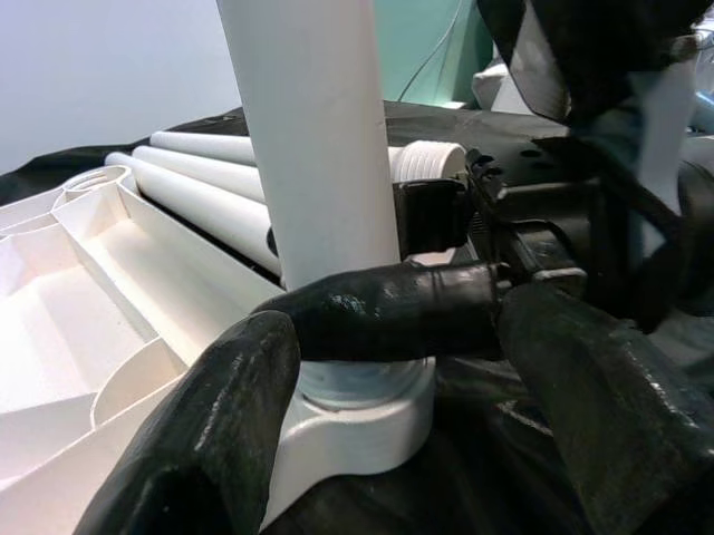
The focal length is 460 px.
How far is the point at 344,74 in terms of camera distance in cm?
11.1

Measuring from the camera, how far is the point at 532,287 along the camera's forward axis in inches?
3.70

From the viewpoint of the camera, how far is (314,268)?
5.24 inches

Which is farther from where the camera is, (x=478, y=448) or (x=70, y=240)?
(x=70, y=240)

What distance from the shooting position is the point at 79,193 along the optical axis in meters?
0.356

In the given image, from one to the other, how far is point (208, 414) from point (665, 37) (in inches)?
4.54

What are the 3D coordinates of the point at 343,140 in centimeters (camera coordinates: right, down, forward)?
(-0.5, -3.3, 11.7)

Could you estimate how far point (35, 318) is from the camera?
10.72 inches

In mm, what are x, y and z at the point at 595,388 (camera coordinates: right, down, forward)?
(35, 18, 68)

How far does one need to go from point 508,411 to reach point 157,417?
135 millimetres

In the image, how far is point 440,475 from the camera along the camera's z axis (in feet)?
0.492

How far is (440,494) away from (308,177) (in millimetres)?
107

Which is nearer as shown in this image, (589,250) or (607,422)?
(607,422)

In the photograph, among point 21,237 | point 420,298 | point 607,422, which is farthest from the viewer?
point 21,237

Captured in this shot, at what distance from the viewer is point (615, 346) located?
6.7 centimetres

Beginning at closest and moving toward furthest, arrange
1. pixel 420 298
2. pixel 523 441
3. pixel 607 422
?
pixel 607 422, pixel 420 298, pixel 523 441

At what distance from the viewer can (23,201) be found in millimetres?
337

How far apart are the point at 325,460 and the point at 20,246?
0.919 feet

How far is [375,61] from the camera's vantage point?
0.116 m

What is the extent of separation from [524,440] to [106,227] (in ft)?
1.148

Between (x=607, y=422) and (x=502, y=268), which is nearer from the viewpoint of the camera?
(x=607, y=422)

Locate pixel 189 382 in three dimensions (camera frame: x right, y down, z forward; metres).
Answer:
(-0.026, 0.017, 0.068)

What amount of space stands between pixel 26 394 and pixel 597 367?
24.8cm
